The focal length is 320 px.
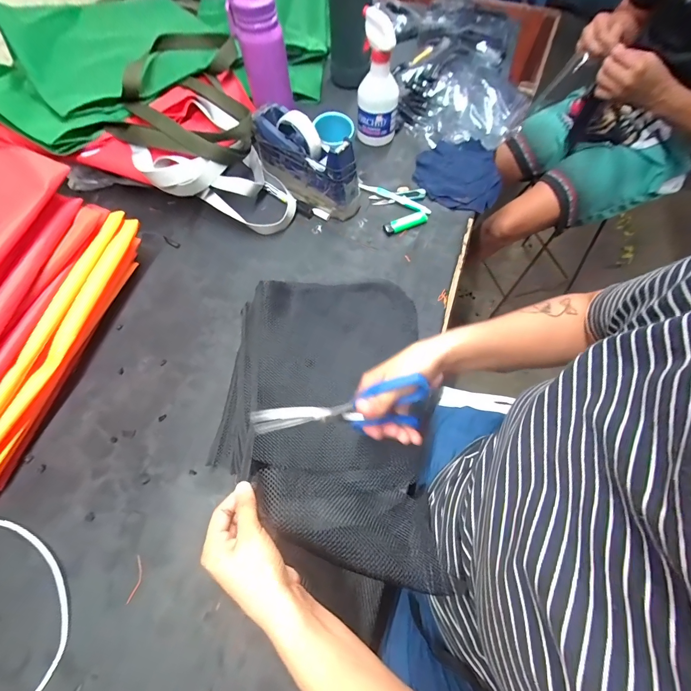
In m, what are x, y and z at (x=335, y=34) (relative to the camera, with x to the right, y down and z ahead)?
(-0.020, -0.647, 0.662)

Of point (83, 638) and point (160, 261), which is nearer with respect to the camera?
point (83, 638)

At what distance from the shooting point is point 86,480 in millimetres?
403

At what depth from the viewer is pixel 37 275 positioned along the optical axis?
0.413 metres

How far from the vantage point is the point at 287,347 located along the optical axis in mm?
470

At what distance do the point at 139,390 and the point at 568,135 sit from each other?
1.172m

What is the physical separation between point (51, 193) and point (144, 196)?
24.0 centimetres

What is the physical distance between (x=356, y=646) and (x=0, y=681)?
0.378 metres

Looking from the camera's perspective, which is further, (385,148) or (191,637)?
(385,148)

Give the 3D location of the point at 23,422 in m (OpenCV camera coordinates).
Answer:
(-0.410, 0.098, 0.406)

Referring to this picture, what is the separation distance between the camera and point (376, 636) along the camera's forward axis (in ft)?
1.208

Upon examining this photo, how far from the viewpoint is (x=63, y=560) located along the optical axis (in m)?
0.366

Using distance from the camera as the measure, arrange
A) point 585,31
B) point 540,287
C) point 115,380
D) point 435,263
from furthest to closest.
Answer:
point 540,287, point 585,31, point 435,263, point 115,380

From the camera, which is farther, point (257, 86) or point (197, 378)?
point (257, 86)

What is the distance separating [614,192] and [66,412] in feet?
4.126

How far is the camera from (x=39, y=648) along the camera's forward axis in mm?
340

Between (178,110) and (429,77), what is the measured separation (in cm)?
49.4

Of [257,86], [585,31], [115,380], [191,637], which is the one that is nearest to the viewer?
[191,637]

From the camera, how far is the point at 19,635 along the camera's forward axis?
0.342m

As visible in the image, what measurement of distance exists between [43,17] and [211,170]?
1.751ft

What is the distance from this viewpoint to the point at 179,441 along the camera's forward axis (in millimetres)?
424

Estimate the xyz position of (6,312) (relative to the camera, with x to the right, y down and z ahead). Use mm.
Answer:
(-414, -41, 389)

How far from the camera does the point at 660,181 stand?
0.815m
